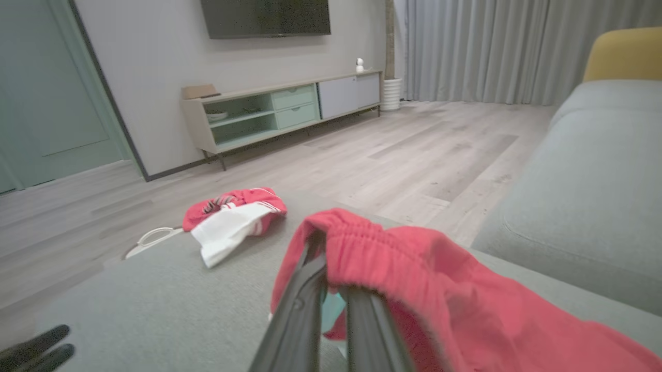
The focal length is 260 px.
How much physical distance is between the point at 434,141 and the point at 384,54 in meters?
1.94

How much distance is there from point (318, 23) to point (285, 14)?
0.38 meters

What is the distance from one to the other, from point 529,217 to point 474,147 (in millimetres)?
1556

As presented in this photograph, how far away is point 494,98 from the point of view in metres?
3.13

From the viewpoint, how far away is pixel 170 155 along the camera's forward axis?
191.9cm

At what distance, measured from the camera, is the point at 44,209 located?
166.4 cm

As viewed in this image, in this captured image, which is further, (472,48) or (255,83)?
(472,48)

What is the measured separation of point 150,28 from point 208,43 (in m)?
0.38

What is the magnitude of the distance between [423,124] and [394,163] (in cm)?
113.0

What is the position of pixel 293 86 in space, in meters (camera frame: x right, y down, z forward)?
(-0.312, -0.995, 2.093)

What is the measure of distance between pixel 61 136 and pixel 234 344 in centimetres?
304.2

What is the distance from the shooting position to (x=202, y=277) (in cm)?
34.4

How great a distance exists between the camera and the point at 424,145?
192.3 centimetres

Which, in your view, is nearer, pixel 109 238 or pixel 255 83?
pixel 109 238

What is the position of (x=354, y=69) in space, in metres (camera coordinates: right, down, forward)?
(0.266, -1.609, 2.973)

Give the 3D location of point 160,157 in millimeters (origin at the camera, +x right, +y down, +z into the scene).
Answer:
(-1280, -367, 1880)

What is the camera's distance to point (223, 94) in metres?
1.85

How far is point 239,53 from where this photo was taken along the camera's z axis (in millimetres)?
2057

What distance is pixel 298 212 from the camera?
1.557ft

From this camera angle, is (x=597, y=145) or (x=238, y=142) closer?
(x=597, y=145)

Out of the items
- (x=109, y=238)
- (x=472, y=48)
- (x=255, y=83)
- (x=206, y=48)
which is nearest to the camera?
(x=109, y=238)

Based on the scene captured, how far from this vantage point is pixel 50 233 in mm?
1346

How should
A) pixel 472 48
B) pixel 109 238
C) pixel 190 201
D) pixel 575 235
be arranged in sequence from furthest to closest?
pixel 472 48 > pixel 190 201 > pixel 109 238 > pixel 575 235
